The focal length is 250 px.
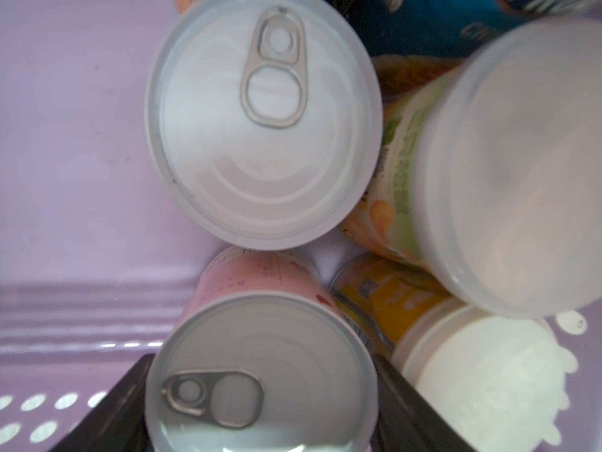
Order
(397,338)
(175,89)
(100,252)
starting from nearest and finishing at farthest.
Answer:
1. (175,89)
2. (397,338)
3. (100,252)

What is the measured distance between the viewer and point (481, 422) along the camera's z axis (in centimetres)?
10.1

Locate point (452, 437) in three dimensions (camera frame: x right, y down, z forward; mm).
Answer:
(35, 46, 64)

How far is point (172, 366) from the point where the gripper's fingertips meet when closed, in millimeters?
35

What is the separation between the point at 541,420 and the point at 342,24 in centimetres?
15.1

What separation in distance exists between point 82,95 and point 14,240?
79 millimetres

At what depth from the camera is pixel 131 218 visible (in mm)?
127

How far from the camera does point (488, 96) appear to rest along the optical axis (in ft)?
0.233

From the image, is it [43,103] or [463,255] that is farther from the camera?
[43,103]

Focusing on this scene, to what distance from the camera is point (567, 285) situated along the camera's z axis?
0.087m

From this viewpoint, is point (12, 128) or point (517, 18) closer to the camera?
point (517, 18)

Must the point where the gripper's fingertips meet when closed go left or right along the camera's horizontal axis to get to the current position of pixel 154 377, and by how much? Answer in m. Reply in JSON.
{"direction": "left", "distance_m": 0.036}

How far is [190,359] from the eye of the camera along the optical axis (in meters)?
0.079

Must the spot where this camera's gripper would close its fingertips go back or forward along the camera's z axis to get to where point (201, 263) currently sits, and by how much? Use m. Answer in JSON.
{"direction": "forward", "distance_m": 0.046}

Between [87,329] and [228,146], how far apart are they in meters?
0.135

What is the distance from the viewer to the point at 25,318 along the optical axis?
4.71 inches

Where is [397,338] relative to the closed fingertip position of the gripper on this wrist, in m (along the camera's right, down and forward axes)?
(0.048, -0.010, 0.007)

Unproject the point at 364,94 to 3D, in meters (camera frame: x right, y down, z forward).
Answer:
(0.020, -0.041, 0.088)

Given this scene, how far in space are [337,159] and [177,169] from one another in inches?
2.09

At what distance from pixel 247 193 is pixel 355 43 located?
56 millimetres

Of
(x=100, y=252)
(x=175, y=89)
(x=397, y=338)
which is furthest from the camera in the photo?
(x=100, y=252)

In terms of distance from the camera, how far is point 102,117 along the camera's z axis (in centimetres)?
11.7

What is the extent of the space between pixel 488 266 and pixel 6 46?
0.703 feet

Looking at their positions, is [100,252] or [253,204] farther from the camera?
[100,252]

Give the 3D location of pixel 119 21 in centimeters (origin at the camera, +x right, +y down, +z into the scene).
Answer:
(-9.0, -9.4, 11.4)

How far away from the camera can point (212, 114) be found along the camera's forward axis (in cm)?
7.6

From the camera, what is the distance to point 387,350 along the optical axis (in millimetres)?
106
